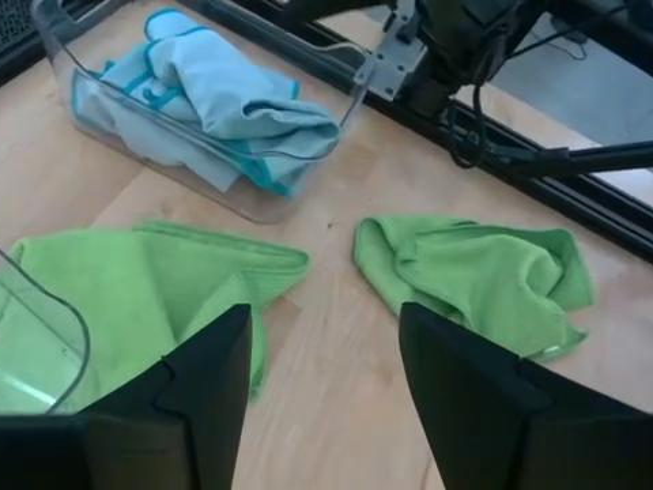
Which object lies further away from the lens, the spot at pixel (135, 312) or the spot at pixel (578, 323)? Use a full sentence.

Between the spot at pixel (578, 323) and the spot at pixel (135, 312), the one that lies farther from the camera is the spot at pixel (578, 323).

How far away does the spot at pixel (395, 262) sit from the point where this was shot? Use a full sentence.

From the lens, the spot at pixel (395, 262) is about 42.2 cm away.

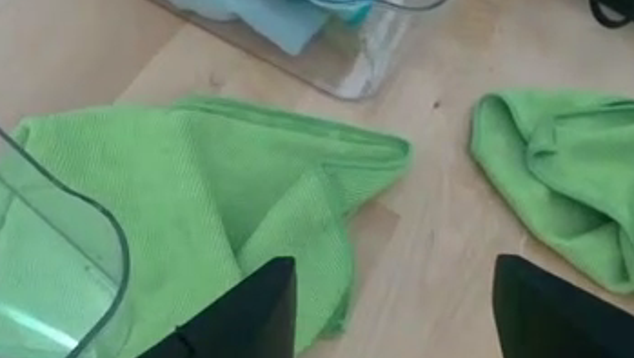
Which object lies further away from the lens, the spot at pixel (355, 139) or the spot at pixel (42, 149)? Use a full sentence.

Between the spot at pixel (42, 149) and the spot at pixel (355, 139), the one that lies farther from the camera is the spot at pixel (355, 139).

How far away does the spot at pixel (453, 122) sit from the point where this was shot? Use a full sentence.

From the lens, the spot at pixel (453, 122) is about 41.4 cm away.

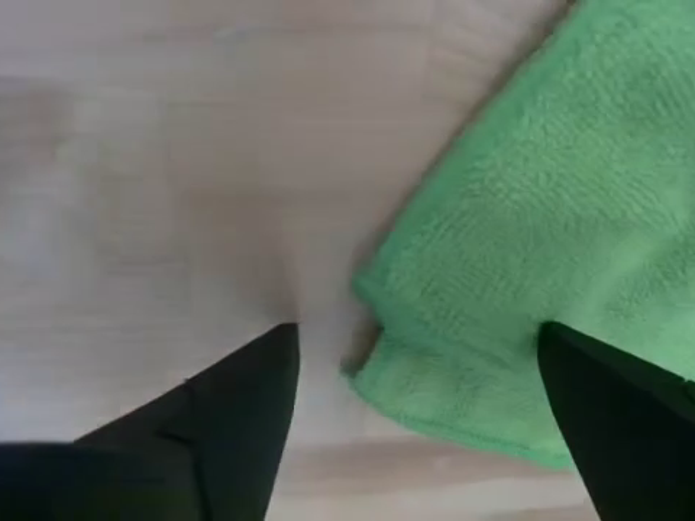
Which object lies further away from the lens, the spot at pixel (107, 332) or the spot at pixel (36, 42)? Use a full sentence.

Between the spot at pixel (36, 42) and the spot at pixel (107, 332), the one that lies farther from the camera is the spot at pixel (107, 332).

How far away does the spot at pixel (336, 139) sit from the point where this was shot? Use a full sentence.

From the lens, the spot at pixel (336, 139) is about 9.1 cm away.

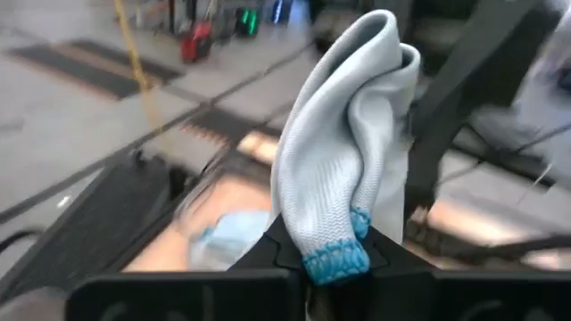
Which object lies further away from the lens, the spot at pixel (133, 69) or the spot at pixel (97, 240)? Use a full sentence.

Between the spot at pixel (97, 240) and the spot at pixel (133, 69), the one that lies farther from the camera is the spot at pixel (133, 69).

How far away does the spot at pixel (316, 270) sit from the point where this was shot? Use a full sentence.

From the lens, the spot at pixel (316, 270) is about 6.3 cm away.

